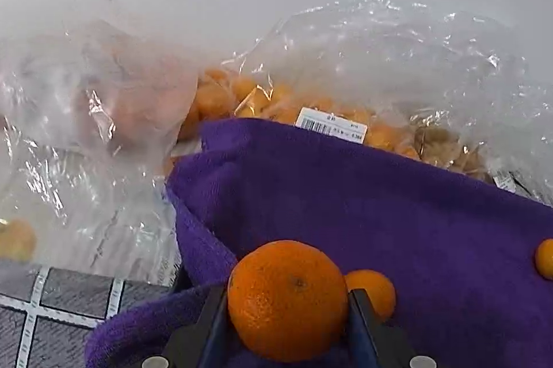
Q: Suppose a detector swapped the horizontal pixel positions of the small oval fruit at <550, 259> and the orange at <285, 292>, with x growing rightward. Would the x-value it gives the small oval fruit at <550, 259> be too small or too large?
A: Too small
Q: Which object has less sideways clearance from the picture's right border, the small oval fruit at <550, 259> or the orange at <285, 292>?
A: The small oval fruit
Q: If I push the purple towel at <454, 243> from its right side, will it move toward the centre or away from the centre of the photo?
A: Toward the centre
